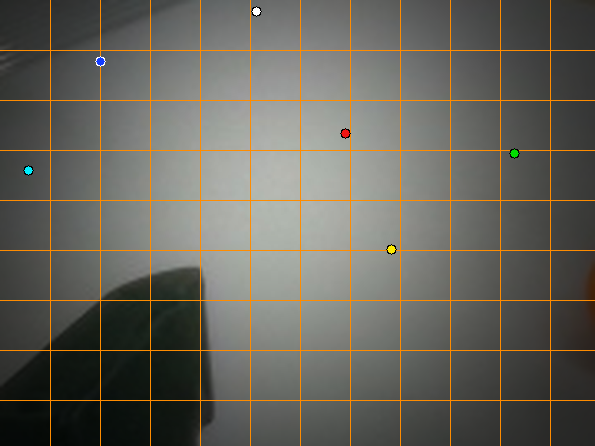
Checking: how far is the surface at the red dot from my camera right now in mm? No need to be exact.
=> 347
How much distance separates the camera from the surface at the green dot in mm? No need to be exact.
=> 320
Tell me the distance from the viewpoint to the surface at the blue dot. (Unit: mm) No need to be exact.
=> 425
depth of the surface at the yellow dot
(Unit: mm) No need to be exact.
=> 283
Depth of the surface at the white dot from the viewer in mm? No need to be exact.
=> 455
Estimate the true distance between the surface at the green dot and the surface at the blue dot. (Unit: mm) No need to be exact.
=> 237
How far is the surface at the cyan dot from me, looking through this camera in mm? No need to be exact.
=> 350
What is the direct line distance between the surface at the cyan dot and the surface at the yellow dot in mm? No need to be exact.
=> 174
